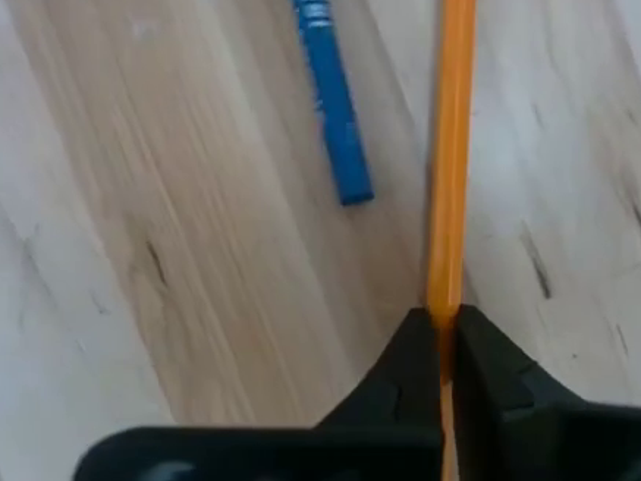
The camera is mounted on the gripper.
The depth of the long thin orange pencil @ (453,140) is 9 centimetres.
The distance between the camera and the surface at (543,273) comes out to 9 centimetres.
The estimated distance from the surface at (448,360) to the long thin orange pencil @ (453,140) is 4 centimetres.
Measured in 3D, the distance from the surface at (462,160) to the surface at (52,365) is 9 centimetres.
As far as I can tell, the surface at (52,365) is 9 centimetres from the camera.
Between the surface at (433,151) and the surface at (461,248), the distance is 2 centimetres.
The depth of the surface at (433,151) is 9 centimetres.
